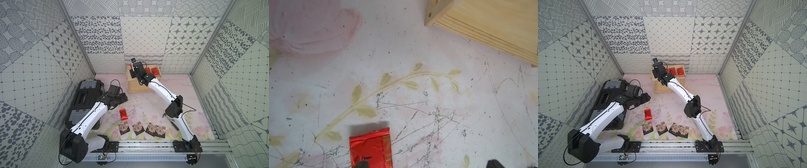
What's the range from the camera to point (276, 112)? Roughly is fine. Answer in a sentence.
The camera is 21 centimetres from point (276, 112).
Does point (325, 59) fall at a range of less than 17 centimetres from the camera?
No
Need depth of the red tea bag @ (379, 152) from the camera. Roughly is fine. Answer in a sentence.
The red tea bag @ (379, 152) sits about 22 centimetres away.
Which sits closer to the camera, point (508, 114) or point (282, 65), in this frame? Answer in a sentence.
Point (282, 65) sits closer.
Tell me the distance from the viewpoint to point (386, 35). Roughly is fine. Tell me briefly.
Roughly 24 centimetres.
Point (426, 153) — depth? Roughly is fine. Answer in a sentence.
The camera is 26 centimetres from point (426, 153).
